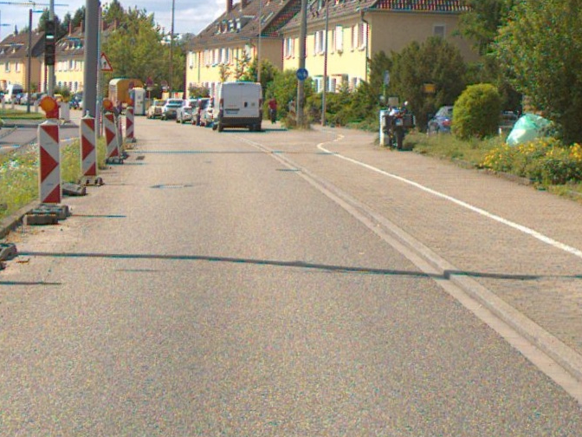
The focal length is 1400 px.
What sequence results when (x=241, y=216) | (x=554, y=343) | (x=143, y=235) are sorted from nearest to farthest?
1. (x=554, y=343)
2. (x=143, y=235)
3. (x=241, y=216)

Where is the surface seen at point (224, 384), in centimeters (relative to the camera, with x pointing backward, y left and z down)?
(-759, 36, 84)

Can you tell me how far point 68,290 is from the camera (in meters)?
11.2

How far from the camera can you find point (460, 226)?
16897 mm

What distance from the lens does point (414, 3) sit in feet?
252

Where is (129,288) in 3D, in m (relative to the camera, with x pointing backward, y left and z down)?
(-11.26, 1.29, 0.53)

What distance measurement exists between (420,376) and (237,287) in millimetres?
3526

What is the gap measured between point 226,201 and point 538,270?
8.19m

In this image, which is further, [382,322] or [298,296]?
[298,296]

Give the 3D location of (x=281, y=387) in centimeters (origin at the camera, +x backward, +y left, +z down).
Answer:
(-751, 5, 85)

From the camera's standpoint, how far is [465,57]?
2617 inches

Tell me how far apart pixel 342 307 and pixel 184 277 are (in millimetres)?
1971

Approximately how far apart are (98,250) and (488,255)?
3.92 m

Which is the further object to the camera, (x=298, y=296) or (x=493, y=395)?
(x=298, y=296)

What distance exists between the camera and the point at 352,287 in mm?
11565

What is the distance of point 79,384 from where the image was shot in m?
7.62

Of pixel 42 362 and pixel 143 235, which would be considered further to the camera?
pixel 143 235

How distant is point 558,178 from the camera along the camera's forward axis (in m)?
25.7

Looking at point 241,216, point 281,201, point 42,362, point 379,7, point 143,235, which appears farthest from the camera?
point 379,7

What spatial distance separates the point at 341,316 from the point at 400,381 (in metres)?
2.16

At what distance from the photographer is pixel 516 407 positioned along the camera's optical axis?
7.21m

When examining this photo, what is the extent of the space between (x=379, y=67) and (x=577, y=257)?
59.5 metres

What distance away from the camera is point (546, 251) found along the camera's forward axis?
47.5 feet
